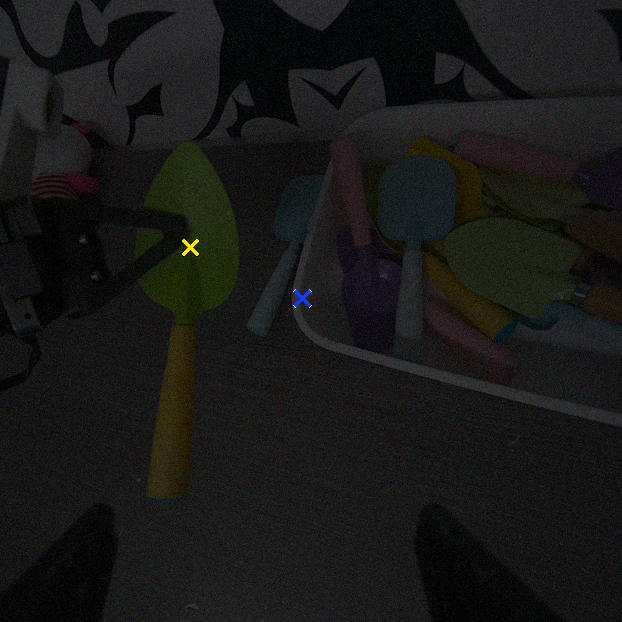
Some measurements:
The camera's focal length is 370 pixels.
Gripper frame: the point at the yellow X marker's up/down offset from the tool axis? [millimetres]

up: 14

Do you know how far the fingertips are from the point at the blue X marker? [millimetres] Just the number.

262

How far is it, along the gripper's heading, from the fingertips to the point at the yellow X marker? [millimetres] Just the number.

174

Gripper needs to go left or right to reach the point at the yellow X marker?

left

